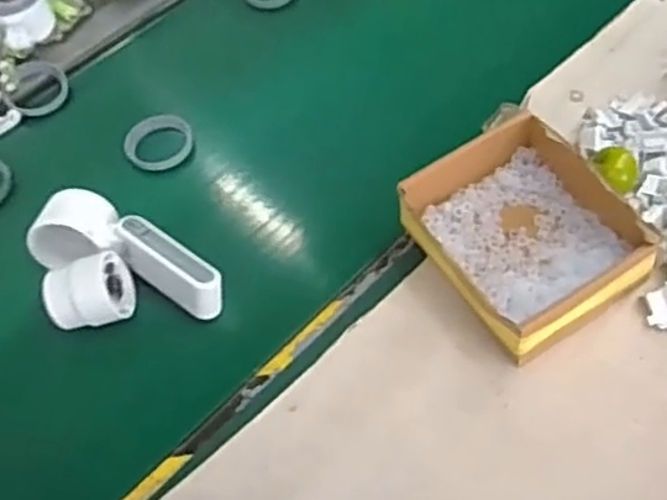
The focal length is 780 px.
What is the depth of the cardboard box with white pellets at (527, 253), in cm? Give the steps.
Opposite edges: (456, 149), (594, 317)
True span: about 17.0 cm
Span in the image = sqrt((594 - 456)^2 + (317 - 149)^2) = 217 px
Distance from the camera = focal length * true span / span in the image = 780 * 17.0 / 217 = 61.1 cm
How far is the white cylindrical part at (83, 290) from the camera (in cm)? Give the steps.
Opposite edges: (41, 290), (136, 290)
True span: about 7.4 cm
Span in the image = 136 - 41 = 95 px
Distance from the camera = focal length * true span / span in the image = 780 * 7.4 / 95 = 60.8 cm
